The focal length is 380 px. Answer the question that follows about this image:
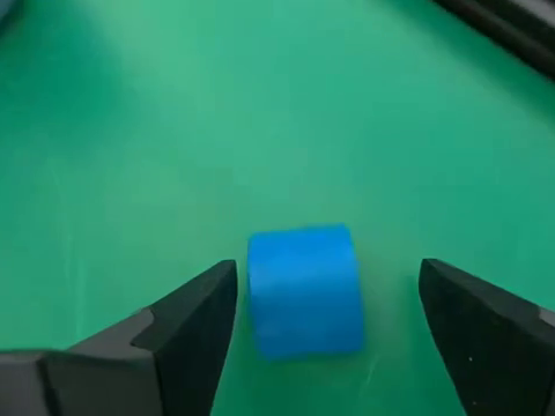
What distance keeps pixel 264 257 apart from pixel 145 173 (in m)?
0.063

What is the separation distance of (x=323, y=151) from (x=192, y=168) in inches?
1.96

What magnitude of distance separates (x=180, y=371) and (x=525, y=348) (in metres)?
0.060

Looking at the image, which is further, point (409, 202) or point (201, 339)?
point (409, 202)

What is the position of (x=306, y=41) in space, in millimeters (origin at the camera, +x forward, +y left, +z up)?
(157, -13, 71)

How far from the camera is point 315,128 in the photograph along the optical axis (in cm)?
14.3

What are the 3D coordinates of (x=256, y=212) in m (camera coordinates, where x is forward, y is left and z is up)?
(0.134, 0.008, -0.001)

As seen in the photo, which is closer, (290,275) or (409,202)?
(290,275)

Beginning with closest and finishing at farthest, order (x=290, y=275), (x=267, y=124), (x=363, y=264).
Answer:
1. (x=290, y=275)
2. (x=363, y=264)
3. (x=267, y=124)

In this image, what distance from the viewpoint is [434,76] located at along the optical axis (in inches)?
5.77

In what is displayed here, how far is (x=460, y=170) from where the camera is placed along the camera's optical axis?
133mm

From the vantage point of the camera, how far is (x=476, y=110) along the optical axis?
14.0 centimetres

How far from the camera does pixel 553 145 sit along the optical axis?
0.436 ft

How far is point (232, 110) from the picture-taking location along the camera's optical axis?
14.9cm

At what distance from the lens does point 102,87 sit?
0.520ft

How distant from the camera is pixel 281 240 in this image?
0.377 feet

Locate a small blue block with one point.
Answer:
(304, 288)

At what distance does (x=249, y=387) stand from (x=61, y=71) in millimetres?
150
